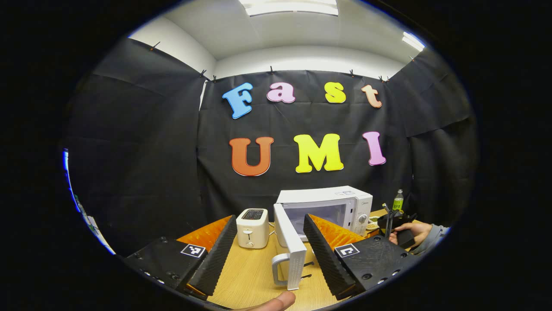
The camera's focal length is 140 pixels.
Is pixel (291, 53) nearer the camera than pixel (233, 128), or is it the reverse?
Answer: Pixel (233, 128)
Say whether pixel (182, 90) is located less than 20 in from the camera that shot this. Yes or no?
Answer: No
What's the distance from my viewpoint to pixel (258, 146)?
Answer: ~38.7 in
What's the range from the camera to pixel (346, 68)?
Answer: ~41.4 in
Q: distance between pixel (233, 128) and pixel (200, 158)?
Answer: ~14.8 in
how far is it pixel (182, 90) to pixel (171, 144)
Answer: ~20.2 in
Range to pixel (200, 158)?
Answer: ~37.9 in
i need the depth for pixel (171, 144)
Answer: ~28.7 in
